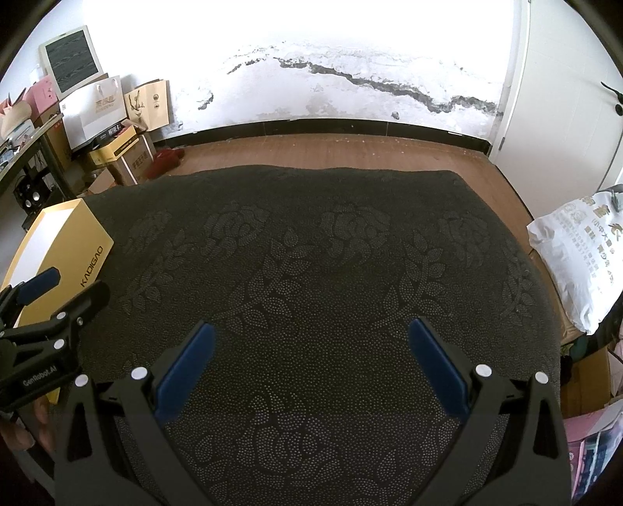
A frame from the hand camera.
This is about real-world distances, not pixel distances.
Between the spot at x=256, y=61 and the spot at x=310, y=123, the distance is 543 millimetres.
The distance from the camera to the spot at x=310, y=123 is 1362 millimetres.
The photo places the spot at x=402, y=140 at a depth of 1354 millimetres.
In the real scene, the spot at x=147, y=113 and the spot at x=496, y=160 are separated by 2382 millimetres, point to point.
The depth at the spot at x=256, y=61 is 1026 millimetres.
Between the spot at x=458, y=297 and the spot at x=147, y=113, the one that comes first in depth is the spot at x=458, y=297.
